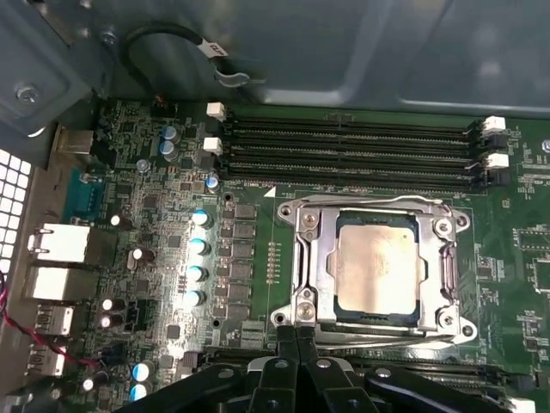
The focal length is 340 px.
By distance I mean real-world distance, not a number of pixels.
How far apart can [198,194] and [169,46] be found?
0.07 metres

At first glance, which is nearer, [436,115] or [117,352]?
[117,352]

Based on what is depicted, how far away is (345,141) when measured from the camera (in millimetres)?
189

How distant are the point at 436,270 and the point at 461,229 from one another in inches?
1.14

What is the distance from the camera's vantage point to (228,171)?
182 millimetres

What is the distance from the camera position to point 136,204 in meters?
0.19

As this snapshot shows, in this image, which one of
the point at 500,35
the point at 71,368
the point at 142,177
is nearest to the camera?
the point at 500,35

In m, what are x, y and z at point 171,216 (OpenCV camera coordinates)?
(-0.055, 0.003, 0.184)

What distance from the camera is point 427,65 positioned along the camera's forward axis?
15.9 centimetres

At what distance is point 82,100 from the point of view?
18.2cm

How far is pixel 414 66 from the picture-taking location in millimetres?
161

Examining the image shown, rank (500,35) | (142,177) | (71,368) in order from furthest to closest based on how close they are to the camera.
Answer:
(142,177) > (71,368) > (500,35)

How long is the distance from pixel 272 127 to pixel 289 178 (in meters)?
0.03

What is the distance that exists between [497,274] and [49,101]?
22.5 centimetres

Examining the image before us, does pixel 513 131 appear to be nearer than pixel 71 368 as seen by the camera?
No

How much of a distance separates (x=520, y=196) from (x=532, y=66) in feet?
0.22

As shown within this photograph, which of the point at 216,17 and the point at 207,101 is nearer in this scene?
the point at 216,17

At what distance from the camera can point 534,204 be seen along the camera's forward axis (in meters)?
0.18

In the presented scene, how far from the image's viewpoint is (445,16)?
0.428 ft

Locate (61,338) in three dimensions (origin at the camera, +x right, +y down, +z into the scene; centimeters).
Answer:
(-9.9, 6.0, 15.9)

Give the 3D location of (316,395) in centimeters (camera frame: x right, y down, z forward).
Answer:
(1.3, 5.3, 9.8)

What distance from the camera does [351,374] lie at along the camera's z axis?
0.356 feet

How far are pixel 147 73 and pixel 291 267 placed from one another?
0.410 ft
